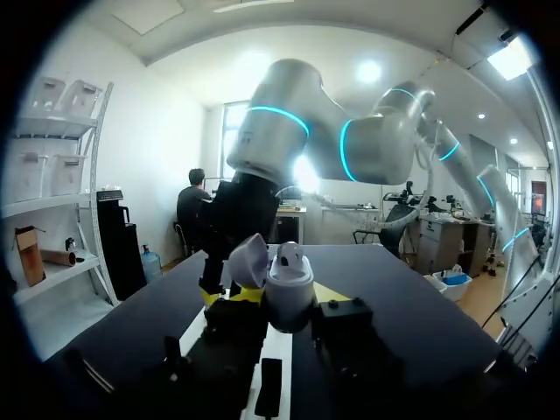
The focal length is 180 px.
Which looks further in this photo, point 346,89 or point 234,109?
point 234,109

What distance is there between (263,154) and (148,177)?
88.09 inches

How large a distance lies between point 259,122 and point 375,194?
9.665ft

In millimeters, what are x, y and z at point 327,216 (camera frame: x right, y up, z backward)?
(589, -38, -2724)

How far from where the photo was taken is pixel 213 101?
2.620 meters

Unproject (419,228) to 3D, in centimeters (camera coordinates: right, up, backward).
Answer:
(138.8, -15.6, -158.8)

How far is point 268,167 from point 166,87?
9.061ft

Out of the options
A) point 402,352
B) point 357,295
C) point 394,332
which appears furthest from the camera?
point 357,295

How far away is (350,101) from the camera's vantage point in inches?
105.76

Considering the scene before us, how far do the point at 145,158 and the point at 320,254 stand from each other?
219.3 cm

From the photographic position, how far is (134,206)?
1.482 m

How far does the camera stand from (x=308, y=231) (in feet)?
9.011

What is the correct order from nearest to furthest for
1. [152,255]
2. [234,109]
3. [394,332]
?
[394,332] → [152,255] → [234,109]

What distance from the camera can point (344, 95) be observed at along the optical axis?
256.7 cm

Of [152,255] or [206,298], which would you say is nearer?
[206,298]

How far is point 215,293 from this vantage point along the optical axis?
19.9 cm

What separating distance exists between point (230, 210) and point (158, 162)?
7.766 ft

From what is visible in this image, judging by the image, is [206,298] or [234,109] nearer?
[206,298]

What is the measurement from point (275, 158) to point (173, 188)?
2557mm

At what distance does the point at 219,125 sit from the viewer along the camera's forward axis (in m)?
2.872

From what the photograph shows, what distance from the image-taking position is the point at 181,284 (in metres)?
0.349

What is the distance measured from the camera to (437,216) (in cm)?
133.3

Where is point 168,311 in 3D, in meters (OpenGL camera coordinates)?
(-0.216, -0.175, -0.246)
